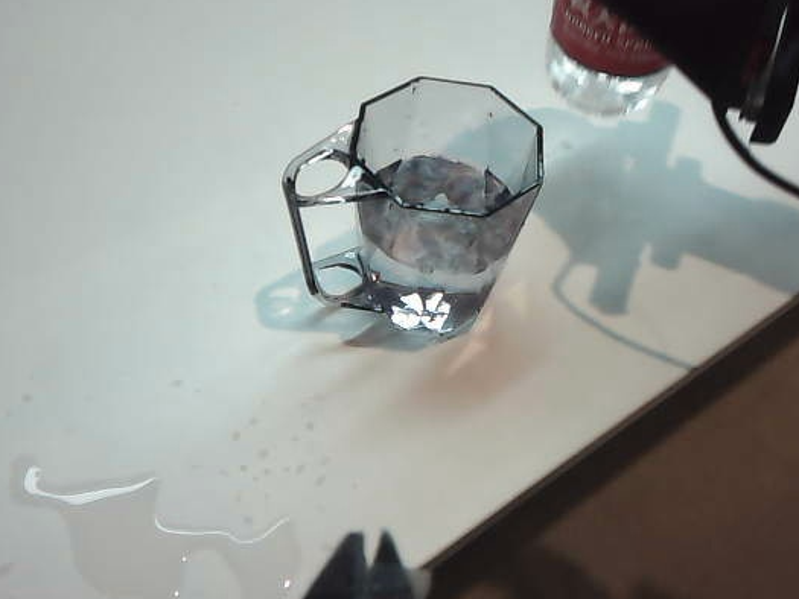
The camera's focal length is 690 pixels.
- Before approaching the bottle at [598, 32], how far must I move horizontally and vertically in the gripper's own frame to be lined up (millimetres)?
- 83 mm to the right; 25 mm up
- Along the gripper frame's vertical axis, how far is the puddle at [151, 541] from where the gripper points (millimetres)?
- 147 mm down
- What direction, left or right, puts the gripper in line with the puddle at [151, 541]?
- left
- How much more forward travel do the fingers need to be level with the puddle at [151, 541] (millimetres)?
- 129 mm
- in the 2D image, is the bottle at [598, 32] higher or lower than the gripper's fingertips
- higher
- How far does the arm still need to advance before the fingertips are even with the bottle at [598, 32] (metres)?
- 0.277 m
